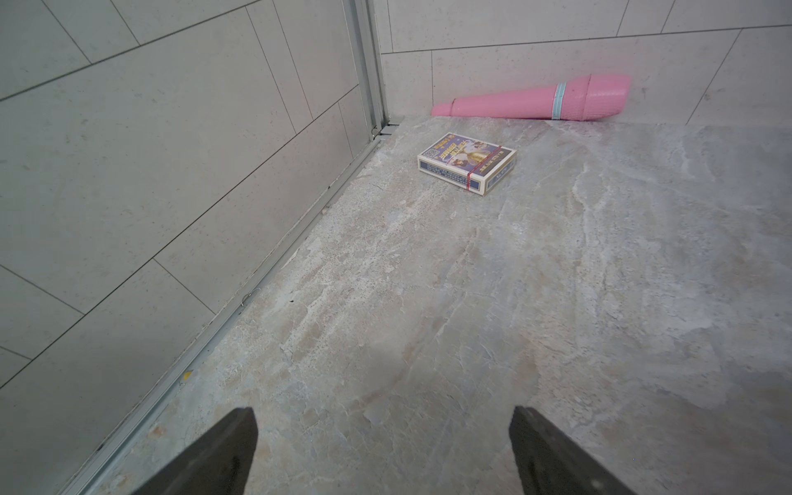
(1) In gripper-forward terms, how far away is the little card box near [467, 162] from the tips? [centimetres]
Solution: 24 centimetres
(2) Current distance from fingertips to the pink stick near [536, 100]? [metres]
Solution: 0.38 metres
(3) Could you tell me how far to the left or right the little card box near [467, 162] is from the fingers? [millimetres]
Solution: right 87 millimetres
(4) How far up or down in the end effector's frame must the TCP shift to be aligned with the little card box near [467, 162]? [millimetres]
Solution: up 43 millimetres
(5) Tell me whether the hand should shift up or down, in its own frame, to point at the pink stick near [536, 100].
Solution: up
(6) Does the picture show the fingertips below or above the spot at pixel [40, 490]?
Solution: above
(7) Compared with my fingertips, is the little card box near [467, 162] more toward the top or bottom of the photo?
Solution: top
